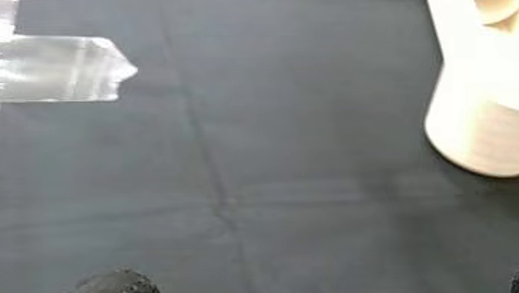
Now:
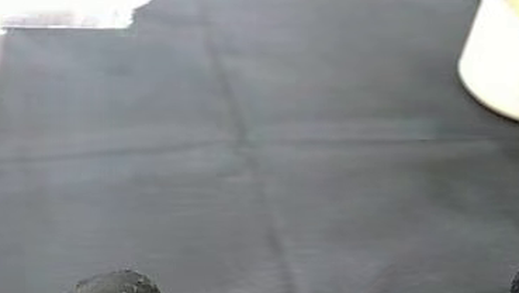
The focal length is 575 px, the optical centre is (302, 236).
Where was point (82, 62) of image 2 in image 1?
[71, 133]
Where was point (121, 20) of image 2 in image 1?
[108, 92]
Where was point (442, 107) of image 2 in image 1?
[408, 166]
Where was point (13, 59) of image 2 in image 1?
[7, 133]
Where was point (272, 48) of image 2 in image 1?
[249, 115]
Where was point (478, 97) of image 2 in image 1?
[445, 154]
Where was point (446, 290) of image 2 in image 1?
out of view
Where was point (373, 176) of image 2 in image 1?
[344, 234]
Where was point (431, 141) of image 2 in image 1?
[398, 199]
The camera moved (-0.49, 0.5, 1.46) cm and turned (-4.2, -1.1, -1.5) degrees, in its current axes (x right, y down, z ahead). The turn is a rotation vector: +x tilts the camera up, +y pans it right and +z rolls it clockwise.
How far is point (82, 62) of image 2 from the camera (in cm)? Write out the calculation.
Match in image 1: (71, 133)
Lens distortion: small
Without the rotation = (71, 133) rotated by (4.2, 1.1, 1.5) degrees = (83, 84)
Parallax in y = 84 - 62 = 22 px
Pixels from centre = 84 - 236 = -152 px
Depth = (focal length * move down - pixels from centre * move ahead) / parallax = (575 * 0.5 - (-152) * 1.46) / 22 = (287.5 - (-221.92)) / 22 = 509.42 / 22 = 23.2 cm
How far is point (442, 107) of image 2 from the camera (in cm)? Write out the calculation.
Match in image 1: (408, 166)
Lens distortion: small
Without the rotation = (408, 166) rotated by (4.2, 1.1, 1.5) degrees = (423, 125)
Parallax in x = 423 - 442 = -19 px
Pixels from centre = 423 - 302 = 121 px
Depth = (focal length * move right - pixels from centre * move ahead) / parallax = (575 * (-0.49) - 121 * 1.46) / (-19) = (-281.75 - 176.66) / (-19) = -458.41 / (-19) = 24.1 cm
